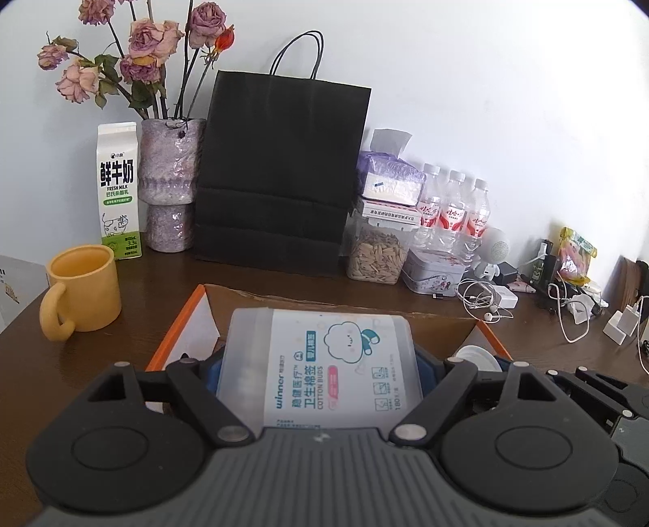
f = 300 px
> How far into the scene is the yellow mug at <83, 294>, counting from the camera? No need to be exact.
about 26 centimetres
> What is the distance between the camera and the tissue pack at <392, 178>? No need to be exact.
about 45 centimetres
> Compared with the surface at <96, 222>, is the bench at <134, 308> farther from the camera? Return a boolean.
false
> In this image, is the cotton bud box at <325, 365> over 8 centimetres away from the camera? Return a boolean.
true
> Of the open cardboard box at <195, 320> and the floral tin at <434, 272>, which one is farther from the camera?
the floral tin
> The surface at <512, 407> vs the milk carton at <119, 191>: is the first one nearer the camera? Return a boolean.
true
